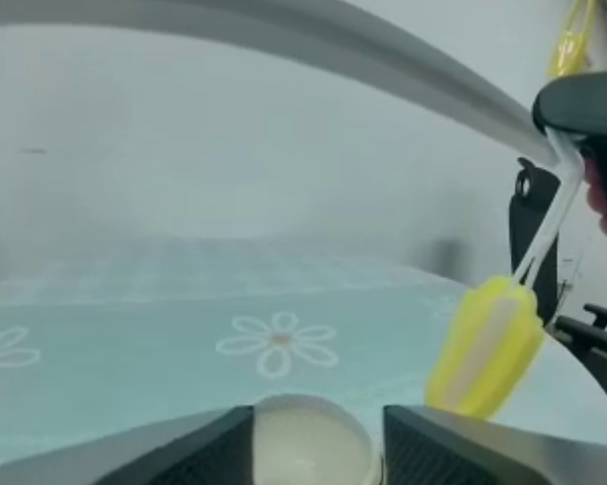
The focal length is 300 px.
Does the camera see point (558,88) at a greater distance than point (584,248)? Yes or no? No
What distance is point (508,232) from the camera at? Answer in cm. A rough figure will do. 178
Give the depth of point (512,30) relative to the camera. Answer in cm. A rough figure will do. 122
